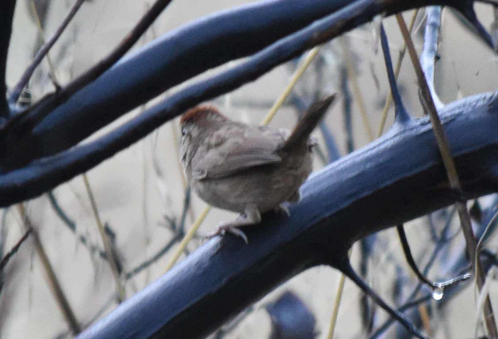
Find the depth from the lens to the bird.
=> 44.3 cm
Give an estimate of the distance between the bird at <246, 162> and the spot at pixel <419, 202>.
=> 13.3 cm
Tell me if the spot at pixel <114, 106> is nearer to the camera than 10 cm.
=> No
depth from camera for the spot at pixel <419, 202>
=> 32.9 cm
